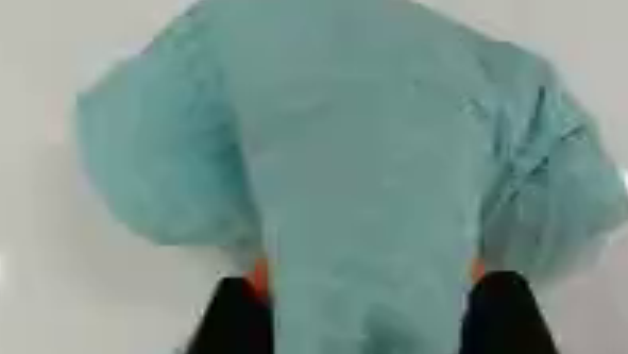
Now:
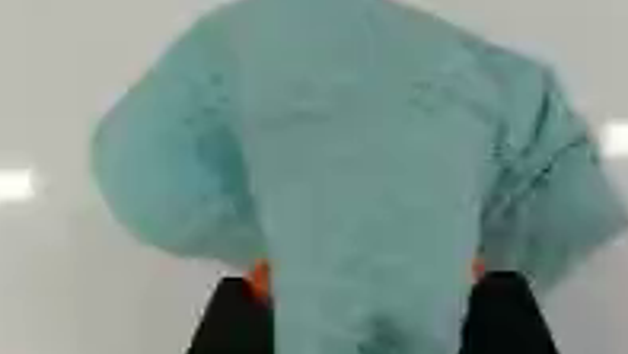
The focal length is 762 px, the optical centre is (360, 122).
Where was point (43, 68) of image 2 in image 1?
out of view
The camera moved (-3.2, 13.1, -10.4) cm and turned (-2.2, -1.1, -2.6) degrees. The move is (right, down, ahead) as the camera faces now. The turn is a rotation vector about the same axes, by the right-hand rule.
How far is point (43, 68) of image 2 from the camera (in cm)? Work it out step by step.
In image 1: out of view, so can't triangulate
Estimated depth ≈ 28.2 cm
